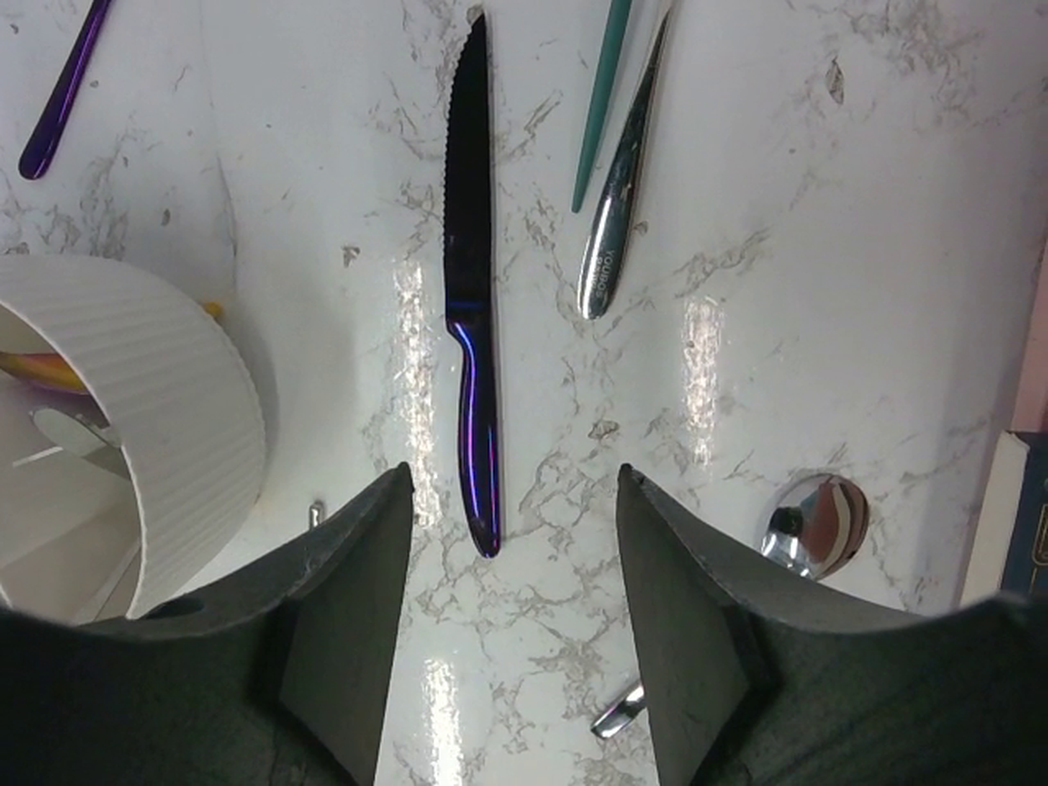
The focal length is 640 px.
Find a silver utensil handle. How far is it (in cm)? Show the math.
Position in the image: (613, 225)
Opposite edges: (590, 318), (655, 32)
Size in pixels = √((655 - 590)² + (318 - 32)²) = 293 px
Physical size ≈ 10.4 cm
Distance from the camera = focal length · physical size / size in pixels = 640 · 10.4 / 293 = 22.7 cm
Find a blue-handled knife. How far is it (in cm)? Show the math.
Position in the image: (467, 167)
Opposite edges: (463, 52), (476, 548)
Size in pixels = √((476 - 463)² + (548 - 52)²) = 496 px
Physical size ≈ 20.1 cm
Distance from the camera = focal length · physical size / size in pixels = 640 · 20.1 / 496 = 25.9 cm
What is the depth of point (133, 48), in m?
0.258
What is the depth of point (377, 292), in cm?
26.7
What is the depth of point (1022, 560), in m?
0.205
